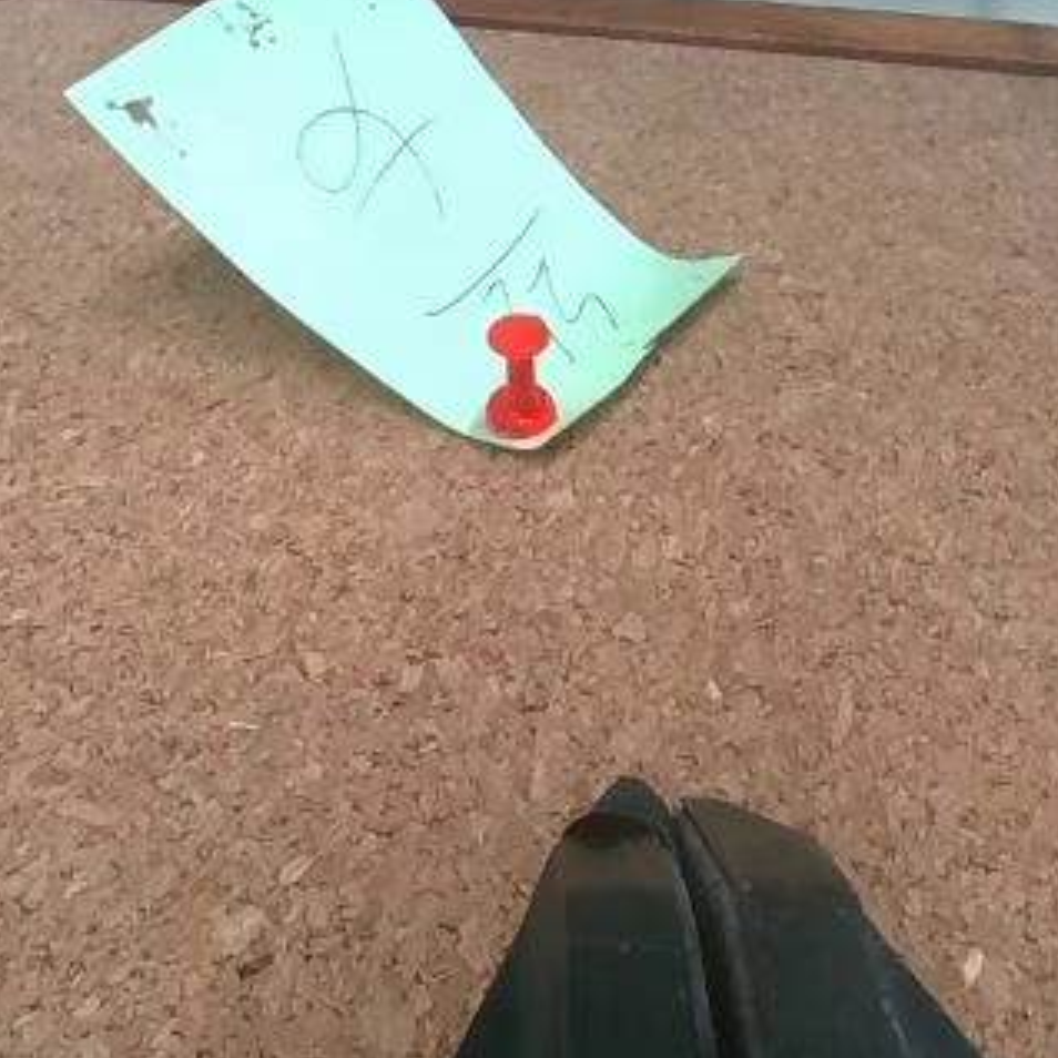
Moving the green note over to the red pushpin requires a horizontal shift in the frame to the right.
Considering only the image's vertical axis, the way the red pushpin lies from the green note is down.
